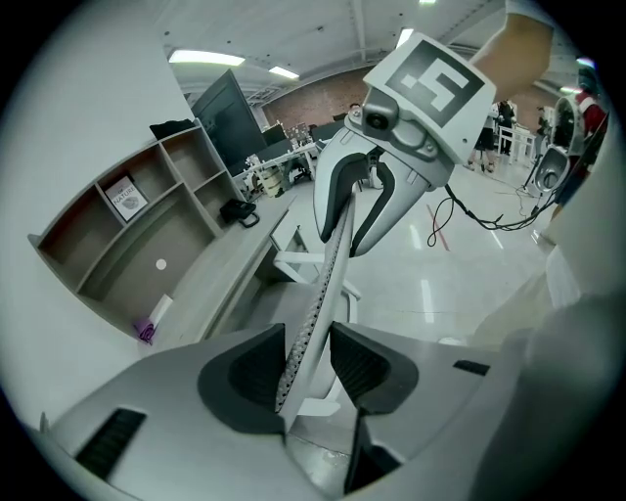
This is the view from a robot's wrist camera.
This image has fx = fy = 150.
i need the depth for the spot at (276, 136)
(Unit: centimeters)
Estimated at 221.2 centimeters.
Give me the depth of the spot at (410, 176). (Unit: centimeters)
Somewhere near 10.7 centimeters.
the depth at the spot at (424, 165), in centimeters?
I'd estimate 9.7 centimeters.
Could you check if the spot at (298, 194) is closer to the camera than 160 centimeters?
nope
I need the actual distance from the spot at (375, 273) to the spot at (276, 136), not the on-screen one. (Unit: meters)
About 2.733 meters, straight-line.
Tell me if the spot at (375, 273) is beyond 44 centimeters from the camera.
yep
